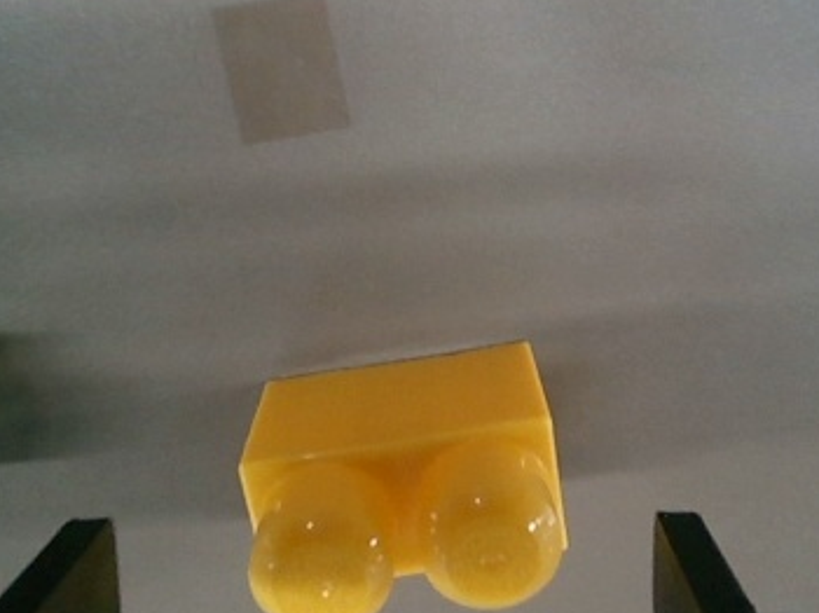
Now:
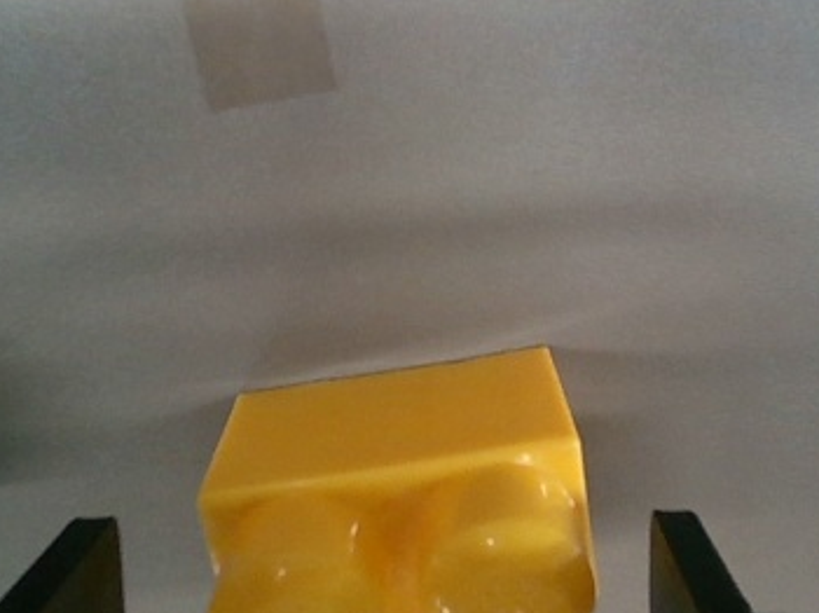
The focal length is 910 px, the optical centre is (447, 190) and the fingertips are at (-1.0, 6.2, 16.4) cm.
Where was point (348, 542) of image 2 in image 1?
[361, 501]
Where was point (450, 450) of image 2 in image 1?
[445, 427]
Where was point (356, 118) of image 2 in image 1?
[367, 150]
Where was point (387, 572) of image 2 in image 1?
[394, 525]
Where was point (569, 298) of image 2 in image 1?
[547, 296]
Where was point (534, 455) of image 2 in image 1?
[514, 431]
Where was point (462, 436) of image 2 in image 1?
[454, 416]
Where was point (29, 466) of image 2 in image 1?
[91, 441]
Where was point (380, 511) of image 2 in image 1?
[387, 476]
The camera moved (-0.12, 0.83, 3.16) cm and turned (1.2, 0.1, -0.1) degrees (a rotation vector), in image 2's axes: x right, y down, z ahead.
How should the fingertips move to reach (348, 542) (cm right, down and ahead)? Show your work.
In image 1: (361, 501)
Lens distortion: small
With the camera's turn undone = (361, 501) rotated by (-1.2, -0.1, 0.1) degrees = (358, 522)
Parallax in y = 522 - 542 = -20 px
Pixels from centre = 522 - 190 = 332 px
Depth = (focal length · move down - pixels from centre · move ahead) / parallax = (910 · 0.83 - 332 · 3.16) / (-20) = (755.3 - 1049.12) / (-20) = -293.82 / (-20) = 14.7 cm
Right of the camera = (x - centre x) · depth / focal length = (348 - 447) · 14.7 / 910 = -1.6 cm
Down from the camera = (y - centre y) · depth / focal length = (542 - 190) · 14.7 / 910 = 5.7 cm
From the fingertips = (right, down, depth) - fingertips = (-1.6, 5.7, 14.7) - (-1.0, 6.2, 16.4) = (-0.6, -0.5, -1.7) cm
Between the fingers? yes
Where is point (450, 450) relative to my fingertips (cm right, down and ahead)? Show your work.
In image 1: (445, 427)
Lens distortion: small
With the camera's turn undone = (445, 427) rotated by (-1.2, -0.1, 0.1) degrees = (443, 447)
Parallax in x = 443 - 450 = -7 px, too small to triangulate
Depth by eye ≈ 15.4 cm
Right of the camera = (x - centre x) · depth / focal length = (450 - 447) · 15.4 / 910 = 0.1 cm
Down from the camera = (y - centre y) · depth / focal length = (450 - 190) · 15.4 / 910 = 4.4 cm
From the fingertips = (right, down, depth) - fingertips = (0.1, 4.4, 15.4) - (-1.0, 6.2, 16.4) = (1.1, -1.8, -1.0) cm
Between the fingers? no
